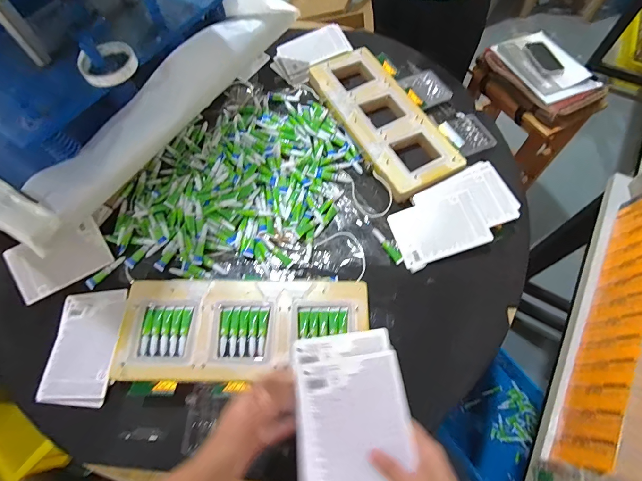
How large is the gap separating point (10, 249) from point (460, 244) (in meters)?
0.861

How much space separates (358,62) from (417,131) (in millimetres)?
265

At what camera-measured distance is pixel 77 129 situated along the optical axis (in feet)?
1.845

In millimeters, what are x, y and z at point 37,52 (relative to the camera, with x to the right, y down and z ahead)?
(-486, -322, 576)

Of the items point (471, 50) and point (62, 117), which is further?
point (471, 50)

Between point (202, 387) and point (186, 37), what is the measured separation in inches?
25.30

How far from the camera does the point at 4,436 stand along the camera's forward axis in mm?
761

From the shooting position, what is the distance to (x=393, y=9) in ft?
3.320

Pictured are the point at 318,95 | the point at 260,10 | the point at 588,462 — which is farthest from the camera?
the point at 318,95

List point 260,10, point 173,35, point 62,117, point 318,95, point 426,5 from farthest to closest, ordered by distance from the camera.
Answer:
point 426,5 → point 318,95 → point 260,10 → point 173,35 → point 62,117

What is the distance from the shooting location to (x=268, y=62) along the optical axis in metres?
0.906

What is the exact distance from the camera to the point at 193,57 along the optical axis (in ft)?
2.110

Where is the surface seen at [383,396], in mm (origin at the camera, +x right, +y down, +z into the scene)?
(73, 182, 390)

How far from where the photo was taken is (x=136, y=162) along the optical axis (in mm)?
605

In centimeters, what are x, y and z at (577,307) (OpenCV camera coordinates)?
(47.4, 12.4, 62.1)

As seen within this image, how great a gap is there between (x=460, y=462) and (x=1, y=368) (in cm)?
127.2

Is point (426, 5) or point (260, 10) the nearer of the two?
point (260, 10)

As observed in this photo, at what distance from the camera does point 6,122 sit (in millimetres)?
606

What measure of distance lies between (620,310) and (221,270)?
0.685 meters

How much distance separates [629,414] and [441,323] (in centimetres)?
25.9

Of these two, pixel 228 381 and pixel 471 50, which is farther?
pixel 471 50

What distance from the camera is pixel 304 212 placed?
0.688 metres

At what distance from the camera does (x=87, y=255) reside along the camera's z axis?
0.667m
